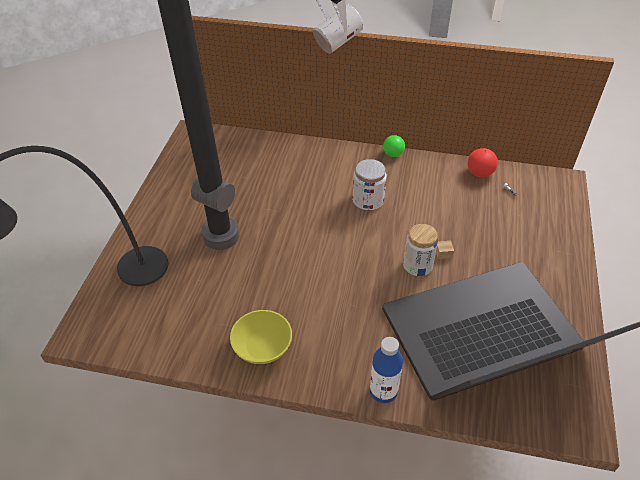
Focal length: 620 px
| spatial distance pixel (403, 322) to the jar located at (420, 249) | 0.16 m. |
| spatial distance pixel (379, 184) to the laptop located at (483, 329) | 0.41 m. |
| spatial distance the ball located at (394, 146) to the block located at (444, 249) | 0.35 m. |
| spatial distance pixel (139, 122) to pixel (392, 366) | 2.06 m. |
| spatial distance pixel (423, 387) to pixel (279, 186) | 0.65 m. |
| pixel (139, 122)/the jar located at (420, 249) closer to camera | The jar located at (420, 249). |
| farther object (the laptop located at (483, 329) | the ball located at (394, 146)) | The ball. |
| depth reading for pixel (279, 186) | 1.58 m. |
